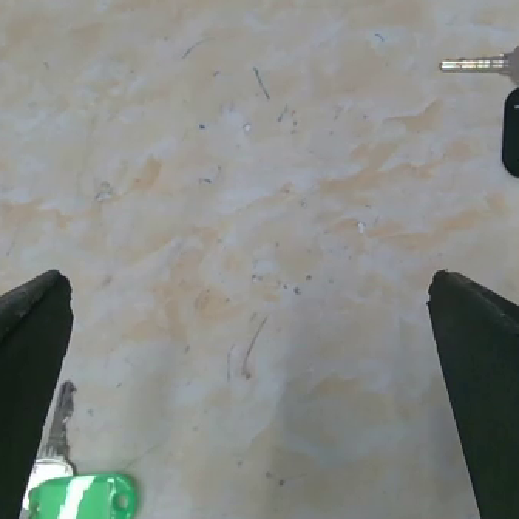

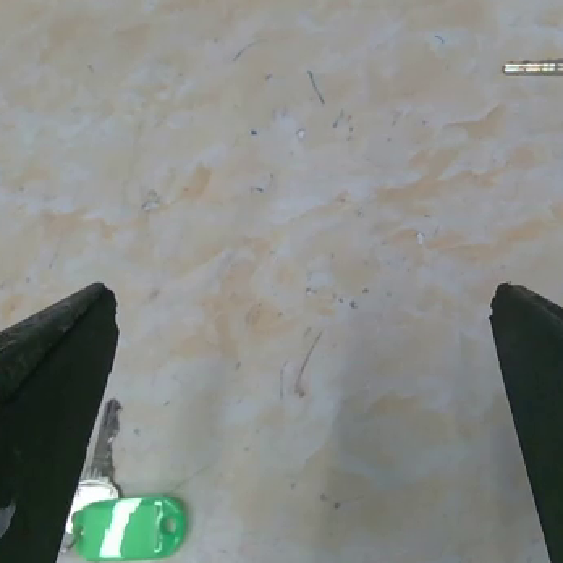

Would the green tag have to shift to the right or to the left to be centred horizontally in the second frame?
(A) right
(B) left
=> (A)
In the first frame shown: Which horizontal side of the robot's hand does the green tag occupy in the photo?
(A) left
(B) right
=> (A)
